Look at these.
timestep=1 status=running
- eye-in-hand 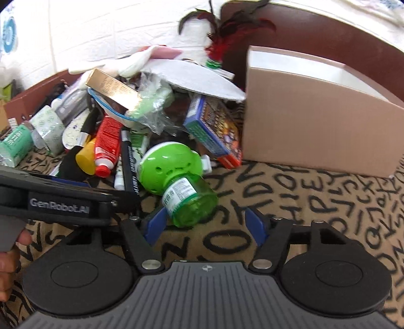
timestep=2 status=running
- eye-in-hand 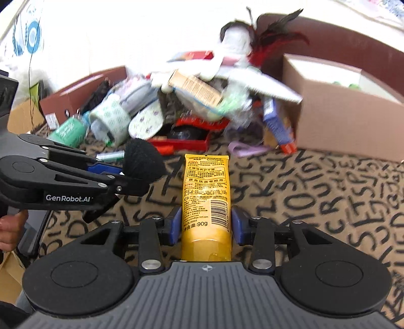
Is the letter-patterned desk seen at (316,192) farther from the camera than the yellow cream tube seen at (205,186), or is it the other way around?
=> The letter-patterned desk, it's more distant.
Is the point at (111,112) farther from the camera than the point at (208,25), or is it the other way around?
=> It's the point at (208,25).
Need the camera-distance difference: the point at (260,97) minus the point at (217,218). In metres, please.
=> Roughly 0.127 metres.
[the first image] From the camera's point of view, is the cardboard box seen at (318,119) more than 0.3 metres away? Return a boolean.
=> False
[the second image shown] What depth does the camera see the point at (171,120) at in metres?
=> Approximately 0.311 metres.
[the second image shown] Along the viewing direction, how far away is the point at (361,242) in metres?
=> About 0.143 metres from the camera.
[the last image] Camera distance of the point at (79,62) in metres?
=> Close to 0.581 metres.
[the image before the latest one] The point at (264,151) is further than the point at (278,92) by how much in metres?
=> 0.053 metres.
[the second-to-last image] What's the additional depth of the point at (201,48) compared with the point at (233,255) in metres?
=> That's about 0.282 metres.
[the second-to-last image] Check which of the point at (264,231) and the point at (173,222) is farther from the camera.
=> The farther one is the point at (173,222).
